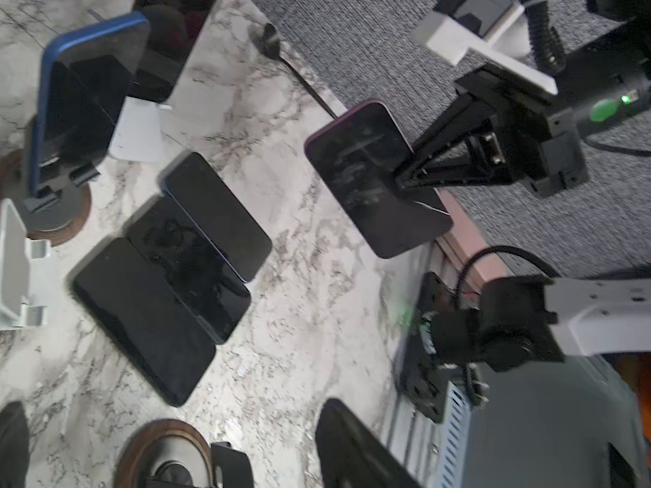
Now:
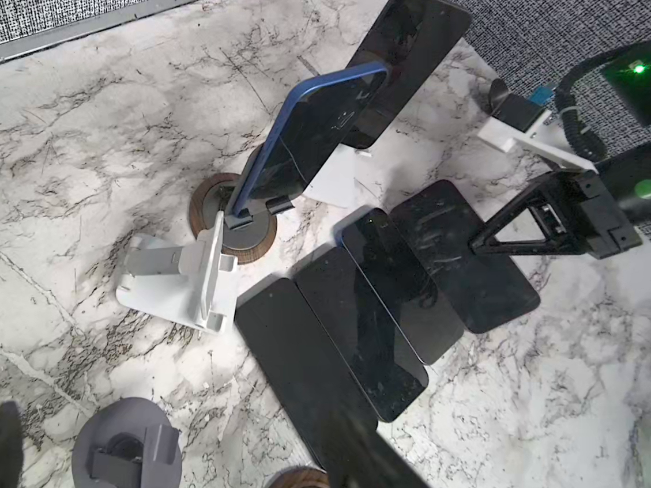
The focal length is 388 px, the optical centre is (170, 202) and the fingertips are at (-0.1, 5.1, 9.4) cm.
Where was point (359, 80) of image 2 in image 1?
[120, 33]
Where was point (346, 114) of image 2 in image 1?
[121, 69]
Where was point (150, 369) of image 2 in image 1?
out of view
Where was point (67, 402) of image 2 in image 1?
out of view
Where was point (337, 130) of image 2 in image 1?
[116, 87]
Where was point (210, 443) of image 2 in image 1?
[53, 443]
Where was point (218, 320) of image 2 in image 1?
[38, 313]
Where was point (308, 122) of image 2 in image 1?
[76, 82]
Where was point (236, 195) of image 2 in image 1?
[27, 174]
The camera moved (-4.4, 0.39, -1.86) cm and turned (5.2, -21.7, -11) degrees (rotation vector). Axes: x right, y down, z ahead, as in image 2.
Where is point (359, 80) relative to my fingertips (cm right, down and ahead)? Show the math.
In image 1: (120, 33)
Lens distortion: small
Corrected for the turn = (120, 33) rotated by (-5.2, 21.7, 11) degrees = (298, 76)
Disparity in x = 298 - 359 = -61 px
Pixels from centre = 298 - 170 = 128 px
Depth = (focal length * move right - pixels from centre * move ahead) / disparity = (388 * (-4.4) - 128 * (-1.86)) / (-61) = (-1707.2 - (-238.08)) / (-61) = -1469.12 / (-61) = 24.1 cm
Right of the camera ~ 11.7 cm
Down from the camera ~ -7.1 cm
Offset = (right, down, depth) - fingertips = (11.7, -7.1, 24.1) - (-0.1, 5.1, 9.4) = (11.8, -12.2, 14.7) cm
Between the fingers? no
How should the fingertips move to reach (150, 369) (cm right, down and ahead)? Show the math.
In image 1: out of view, so can't triangulate
Depth ~ 33.5 cm
Right of the camera ~ -1.8 cm
Down from the camera ~ 13.5 cm
Offset = (right, down, depth) - fingertips = (-1.8, 13.5, 33.5) - (-0.1, 5.1, 9.4) = (-1.7, 8.4, 24.1) cm
Between the fingers? no
